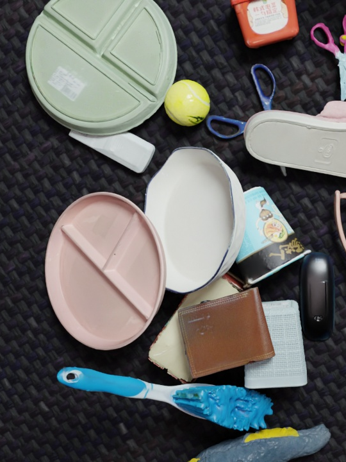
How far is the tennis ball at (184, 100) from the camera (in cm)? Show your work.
Opposite edges: (186, 79), (186, 126)
Actual size across the view ≈ 6.8 cm
Size in pixels = 126 − 79 = 47 px
Focal length ≈ 590 px
Depth = focal length × actual size ÷ size in pixels = 590 × 6.8 ÷ 47 = 85.4 cm
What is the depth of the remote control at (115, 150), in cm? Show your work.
Opposite edges: (70, 131), (144, 172)
Actual size across the view ≈ 12.7 cm
Size in pixels = √((144 − 70)² + (172 − 131)²) = 85 px
Depth = focal length × actual size ÷ size in pixels = 590 × 12.7 ÷ 85 = 88.2 cm
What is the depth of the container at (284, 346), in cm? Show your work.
Opposite edges: (275, 301), (275, 388)
Actual size across the view ≈ 12.8 cm
Size in pixels = 388 − 301 = 87 px
Depth = focal length × actual size ÷ size in pixels = 590 × 12.8 ÷ 87 = 86.8 cm
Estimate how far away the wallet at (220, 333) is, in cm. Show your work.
Opposite edges: (183, 344), (266, 321)
Actual size across the view ≈ 12.0 cm
Size in pixels = √((266 − 183)² + (344 − 321)²) = 86 px
Depth = focal length × actual size ÷ size in pixels = 590 × 12.0 ÷ 86 = 82.3 cm
